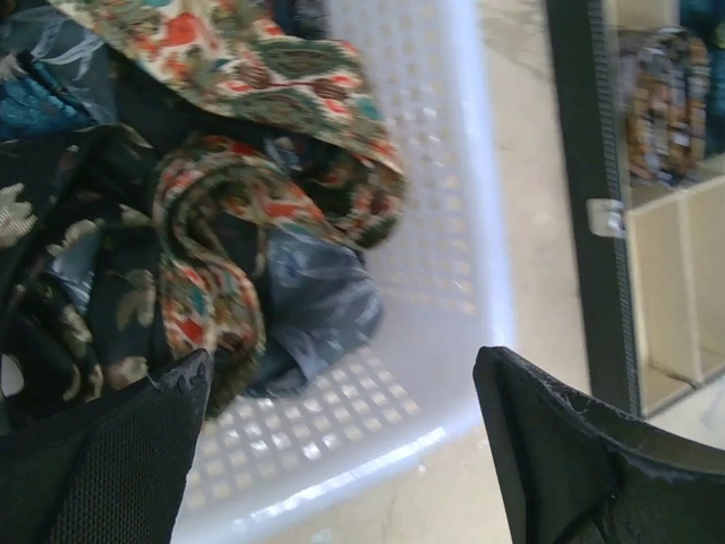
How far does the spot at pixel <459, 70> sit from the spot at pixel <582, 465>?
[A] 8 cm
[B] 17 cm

B

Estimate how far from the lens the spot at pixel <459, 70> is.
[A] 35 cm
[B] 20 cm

B

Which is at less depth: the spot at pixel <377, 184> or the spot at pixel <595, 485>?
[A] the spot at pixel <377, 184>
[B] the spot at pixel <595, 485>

B

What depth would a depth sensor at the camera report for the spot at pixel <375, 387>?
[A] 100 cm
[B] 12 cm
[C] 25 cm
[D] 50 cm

C

